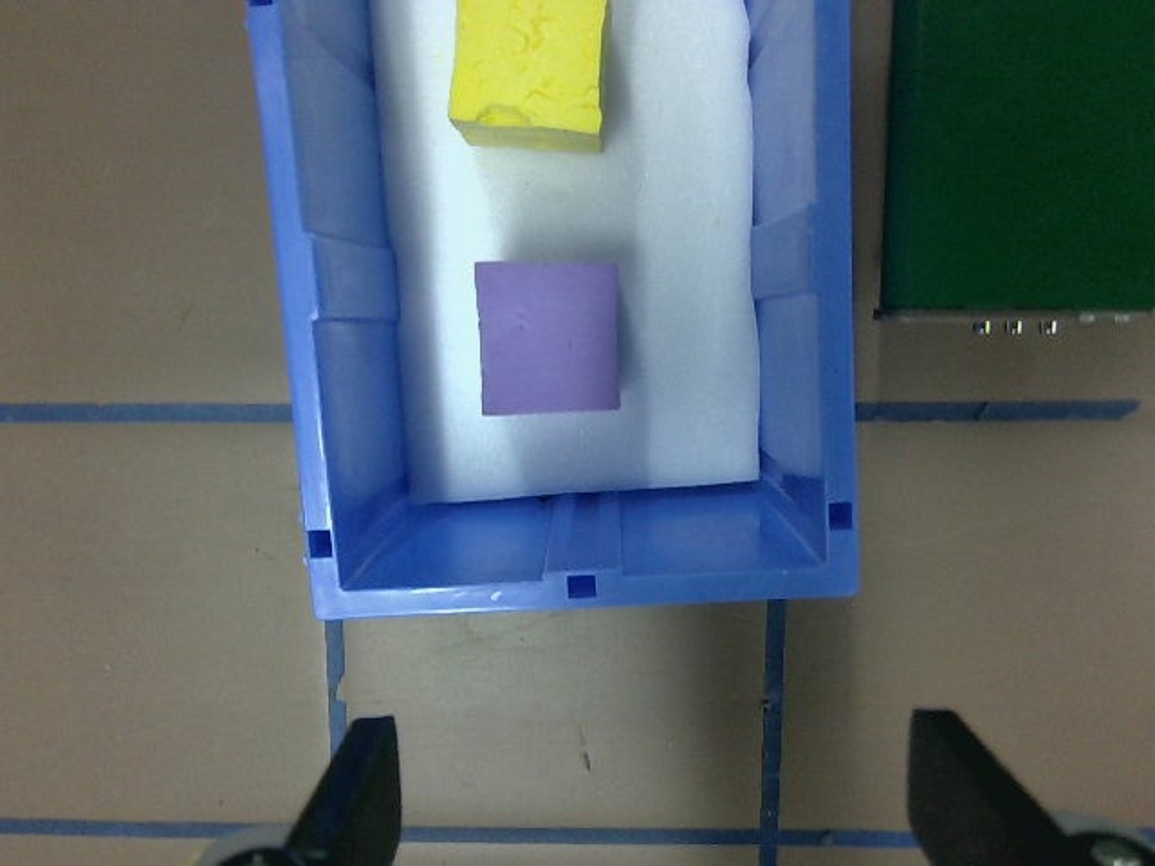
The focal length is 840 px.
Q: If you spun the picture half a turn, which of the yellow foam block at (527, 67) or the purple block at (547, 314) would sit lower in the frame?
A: the yellow foam block
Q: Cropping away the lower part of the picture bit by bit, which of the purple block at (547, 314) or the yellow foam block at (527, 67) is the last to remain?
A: the yellow foam block
